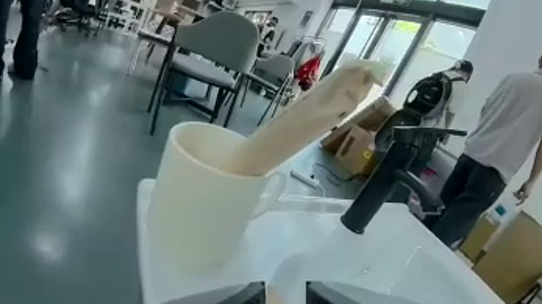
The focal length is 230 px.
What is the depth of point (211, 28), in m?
1.050
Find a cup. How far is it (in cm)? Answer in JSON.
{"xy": [200, 212], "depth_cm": 15.2}
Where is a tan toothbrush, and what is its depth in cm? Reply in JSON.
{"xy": [345, 88], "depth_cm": 12.2}
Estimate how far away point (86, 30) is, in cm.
295.0
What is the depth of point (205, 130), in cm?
19.5
